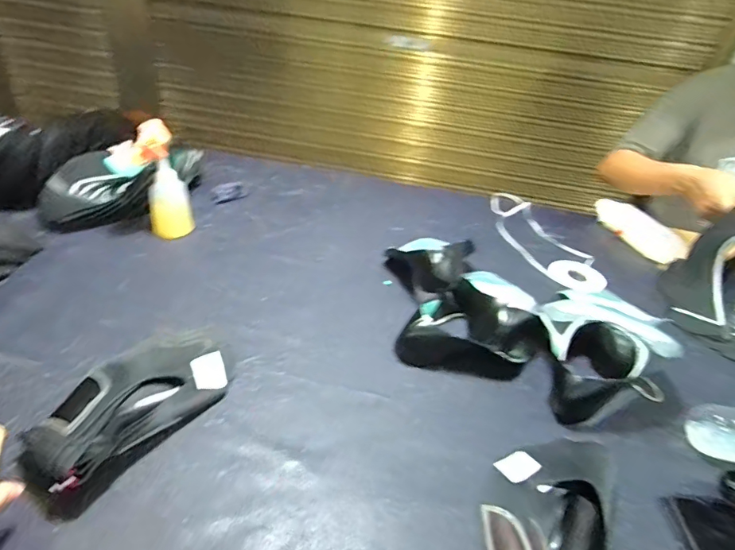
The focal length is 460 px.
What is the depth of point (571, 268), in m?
0.900
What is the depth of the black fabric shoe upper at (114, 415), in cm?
53.4
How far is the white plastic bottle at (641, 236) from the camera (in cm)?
106.1
